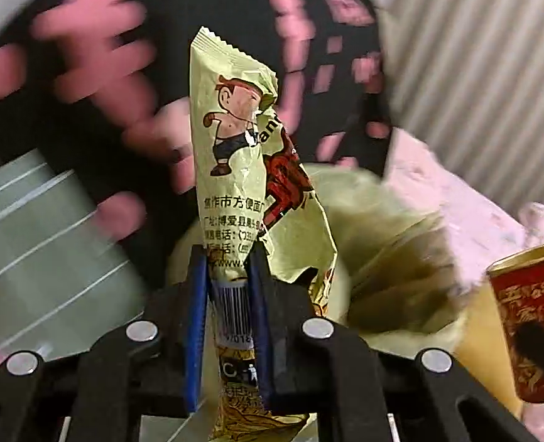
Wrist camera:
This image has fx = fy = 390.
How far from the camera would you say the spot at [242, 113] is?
114 millimetres

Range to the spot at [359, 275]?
387 millimetres

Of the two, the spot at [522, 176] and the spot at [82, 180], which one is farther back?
the spot at [522, 176]

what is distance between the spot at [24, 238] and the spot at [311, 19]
416 millimetres

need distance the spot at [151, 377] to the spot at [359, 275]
336 millimetres

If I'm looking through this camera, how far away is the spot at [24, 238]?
231 millimetres

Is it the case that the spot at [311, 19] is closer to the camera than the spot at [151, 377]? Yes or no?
no

